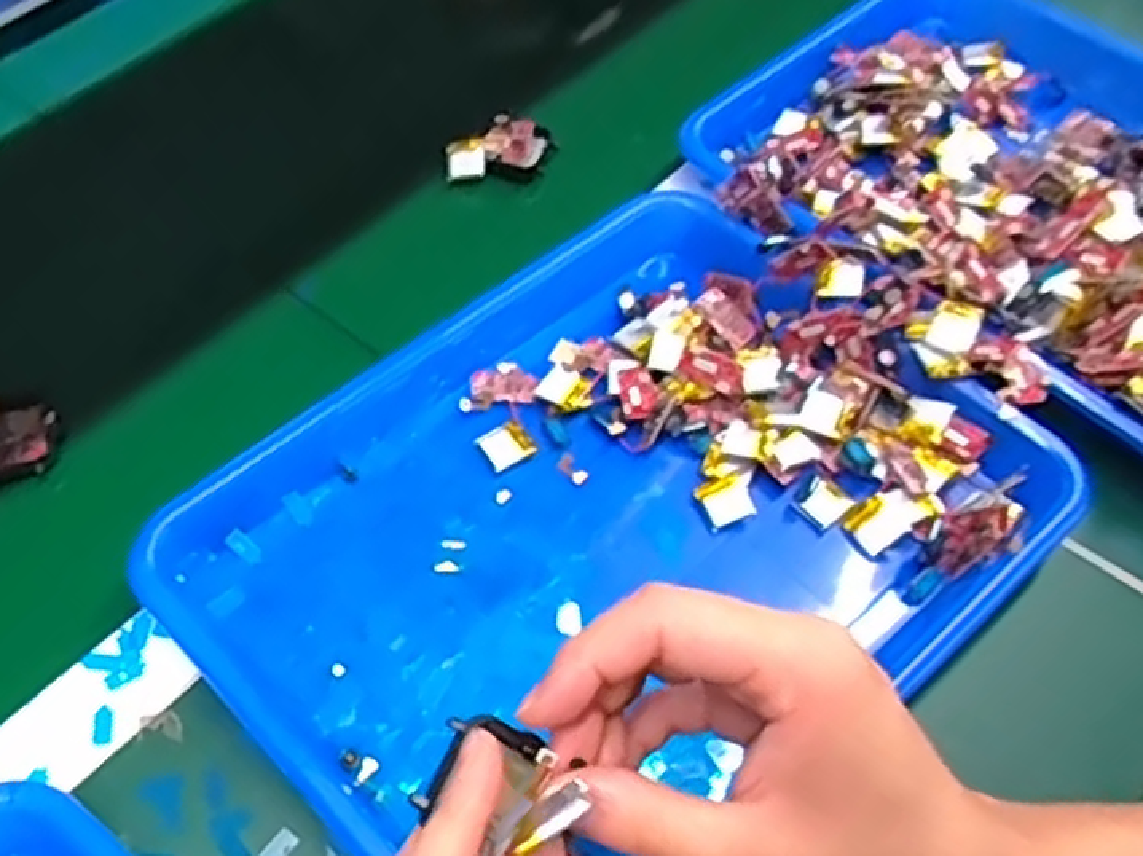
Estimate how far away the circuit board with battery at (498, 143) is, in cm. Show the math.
Opposite edges: (444, 151), (553, 143)
True size ~ 6.1 cm
Apparent size = sqrt((553 - 444)**2 + (151 - 143)**2) = 109 px
Focal length ~ 1040 px
Distance = focal length * true size / apparent size = 1040 * 6.1 / 109 = 58.2 cm
